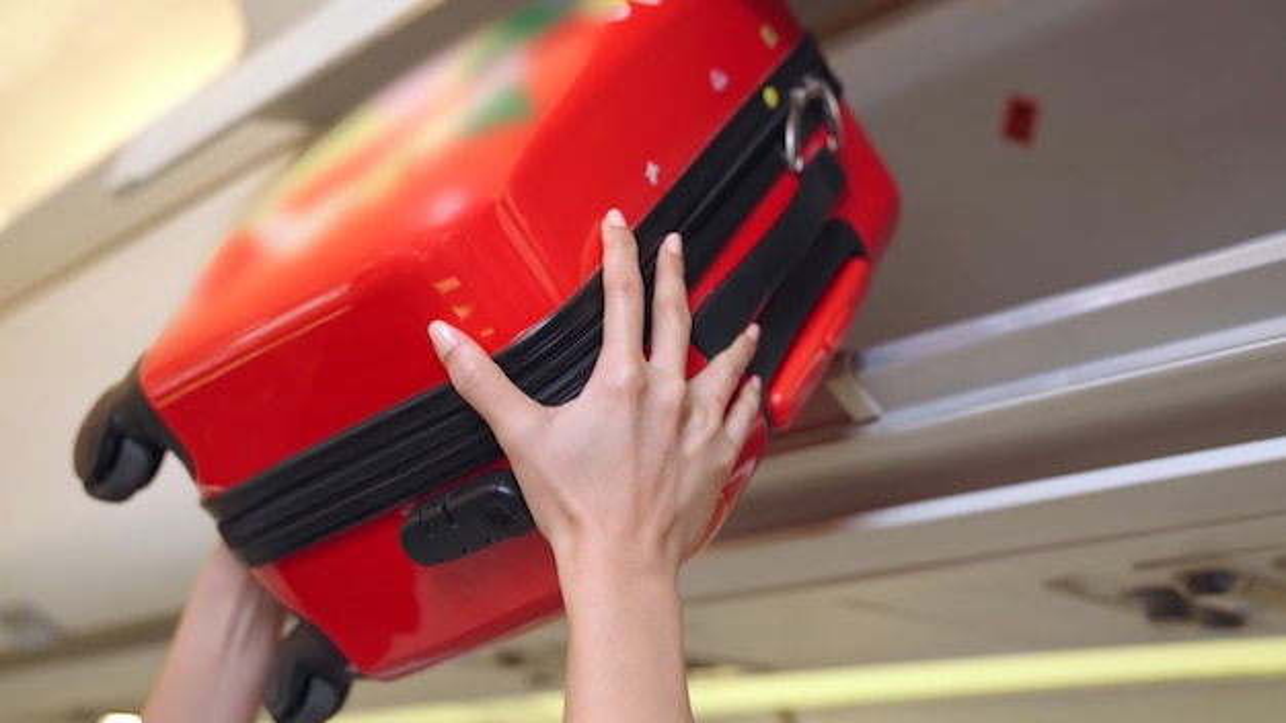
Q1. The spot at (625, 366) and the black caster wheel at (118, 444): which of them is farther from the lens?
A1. the black caster wheel at (118, 444)

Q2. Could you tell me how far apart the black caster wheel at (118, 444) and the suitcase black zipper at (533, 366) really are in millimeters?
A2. 249 mm

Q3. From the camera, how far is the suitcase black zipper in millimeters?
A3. 799 mm

